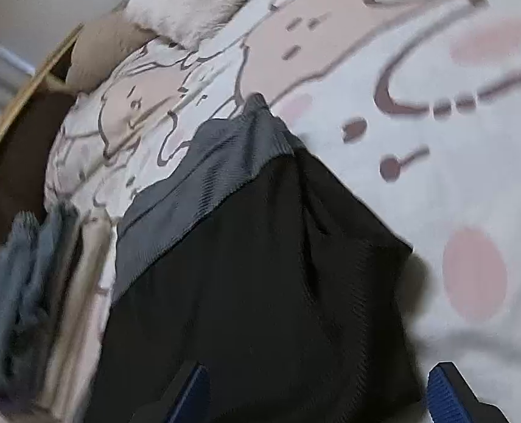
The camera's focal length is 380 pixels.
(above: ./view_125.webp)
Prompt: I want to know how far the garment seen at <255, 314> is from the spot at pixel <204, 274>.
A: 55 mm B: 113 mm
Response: A

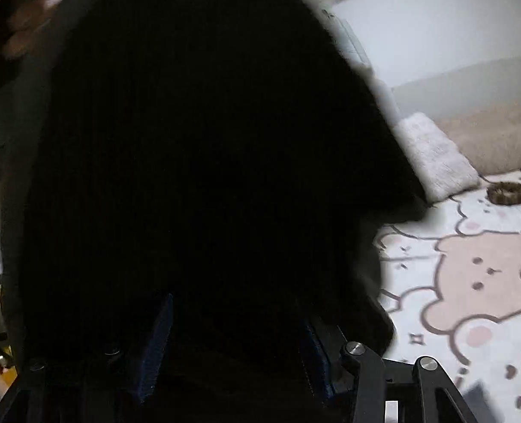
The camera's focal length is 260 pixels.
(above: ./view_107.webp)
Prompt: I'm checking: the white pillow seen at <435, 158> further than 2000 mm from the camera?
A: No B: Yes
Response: A

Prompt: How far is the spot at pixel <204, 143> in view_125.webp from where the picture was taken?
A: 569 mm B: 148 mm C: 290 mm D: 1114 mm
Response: C

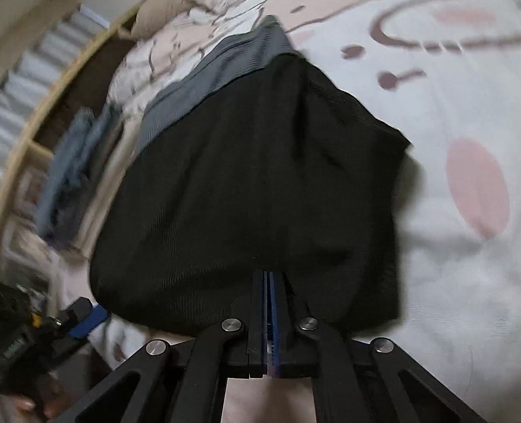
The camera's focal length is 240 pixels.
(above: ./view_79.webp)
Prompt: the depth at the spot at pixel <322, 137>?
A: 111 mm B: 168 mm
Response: A

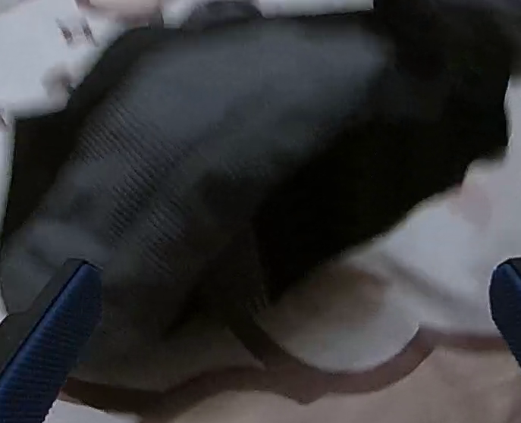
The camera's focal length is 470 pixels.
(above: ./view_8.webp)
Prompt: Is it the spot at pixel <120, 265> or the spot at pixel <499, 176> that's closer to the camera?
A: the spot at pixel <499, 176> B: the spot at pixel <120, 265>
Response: B

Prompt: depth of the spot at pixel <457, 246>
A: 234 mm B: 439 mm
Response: A

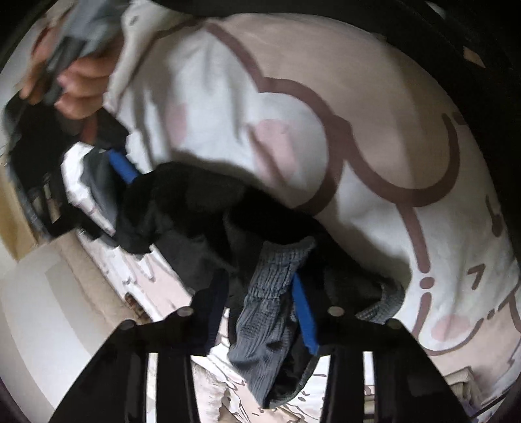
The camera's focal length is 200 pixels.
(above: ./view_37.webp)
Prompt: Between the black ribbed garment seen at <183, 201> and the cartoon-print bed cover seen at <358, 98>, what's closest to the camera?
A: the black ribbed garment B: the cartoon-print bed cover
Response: B

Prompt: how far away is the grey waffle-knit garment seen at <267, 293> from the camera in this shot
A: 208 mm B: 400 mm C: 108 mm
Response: C

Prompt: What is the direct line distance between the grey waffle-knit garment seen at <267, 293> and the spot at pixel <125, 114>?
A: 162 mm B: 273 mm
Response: B

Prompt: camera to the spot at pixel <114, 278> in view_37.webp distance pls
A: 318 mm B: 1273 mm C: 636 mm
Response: C

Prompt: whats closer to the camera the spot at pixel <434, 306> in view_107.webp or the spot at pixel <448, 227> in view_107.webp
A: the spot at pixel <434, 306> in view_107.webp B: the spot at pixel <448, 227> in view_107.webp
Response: A

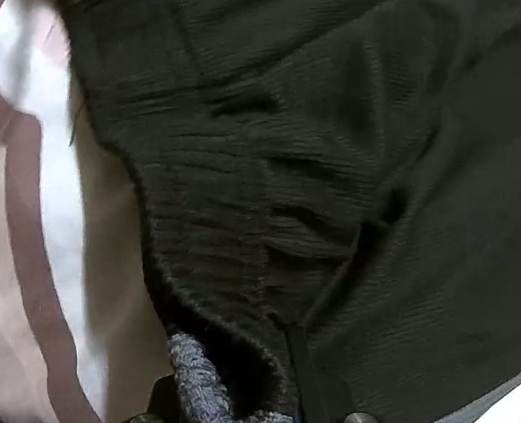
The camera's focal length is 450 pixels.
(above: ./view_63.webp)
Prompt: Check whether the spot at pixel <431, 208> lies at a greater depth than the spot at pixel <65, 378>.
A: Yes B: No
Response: A

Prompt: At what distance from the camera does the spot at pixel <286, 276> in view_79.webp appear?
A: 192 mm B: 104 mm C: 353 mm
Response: B

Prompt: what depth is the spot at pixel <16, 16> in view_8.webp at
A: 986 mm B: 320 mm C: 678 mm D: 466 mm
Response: B

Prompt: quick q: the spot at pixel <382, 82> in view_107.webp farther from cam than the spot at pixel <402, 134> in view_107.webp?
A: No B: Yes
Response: B

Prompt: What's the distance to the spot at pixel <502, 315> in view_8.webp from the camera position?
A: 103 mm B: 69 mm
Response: A

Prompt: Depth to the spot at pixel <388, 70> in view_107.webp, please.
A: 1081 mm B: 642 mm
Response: A

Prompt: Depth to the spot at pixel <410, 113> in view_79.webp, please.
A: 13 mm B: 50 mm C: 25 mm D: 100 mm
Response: D

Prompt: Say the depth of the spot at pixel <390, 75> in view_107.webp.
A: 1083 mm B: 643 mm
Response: A

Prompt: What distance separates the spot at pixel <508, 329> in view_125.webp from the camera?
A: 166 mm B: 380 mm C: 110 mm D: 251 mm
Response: C

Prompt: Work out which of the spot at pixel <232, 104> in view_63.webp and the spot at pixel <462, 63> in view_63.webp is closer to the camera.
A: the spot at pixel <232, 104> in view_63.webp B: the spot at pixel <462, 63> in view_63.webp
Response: A

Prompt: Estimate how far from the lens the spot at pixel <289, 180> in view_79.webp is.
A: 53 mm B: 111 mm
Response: B

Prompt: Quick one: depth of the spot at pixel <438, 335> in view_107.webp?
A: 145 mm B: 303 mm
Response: B

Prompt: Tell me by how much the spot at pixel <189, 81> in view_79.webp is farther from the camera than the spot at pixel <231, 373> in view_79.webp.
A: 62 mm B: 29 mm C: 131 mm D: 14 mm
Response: C

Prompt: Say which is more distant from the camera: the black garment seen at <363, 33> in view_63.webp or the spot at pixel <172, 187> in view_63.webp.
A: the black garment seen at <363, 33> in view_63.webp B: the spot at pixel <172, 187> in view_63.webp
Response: A

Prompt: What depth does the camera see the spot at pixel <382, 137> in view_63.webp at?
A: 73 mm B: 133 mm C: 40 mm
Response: B

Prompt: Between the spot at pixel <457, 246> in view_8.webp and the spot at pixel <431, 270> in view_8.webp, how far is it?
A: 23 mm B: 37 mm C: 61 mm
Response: A

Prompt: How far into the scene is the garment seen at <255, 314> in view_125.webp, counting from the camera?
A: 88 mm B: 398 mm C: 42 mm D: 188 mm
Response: D

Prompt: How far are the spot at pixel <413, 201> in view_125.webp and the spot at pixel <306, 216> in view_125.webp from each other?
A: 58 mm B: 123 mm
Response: A

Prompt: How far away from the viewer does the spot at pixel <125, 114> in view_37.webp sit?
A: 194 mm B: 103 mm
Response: A

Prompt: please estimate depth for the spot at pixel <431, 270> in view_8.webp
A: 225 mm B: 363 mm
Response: A

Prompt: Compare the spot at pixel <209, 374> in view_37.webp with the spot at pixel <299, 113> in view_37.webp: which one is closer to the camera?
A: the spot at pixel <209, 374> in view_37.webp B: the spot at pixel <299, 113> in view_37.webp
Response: B

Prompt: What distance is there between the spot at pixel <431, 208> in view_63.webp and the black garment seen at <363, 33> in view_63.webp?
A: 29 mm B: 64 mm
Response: B

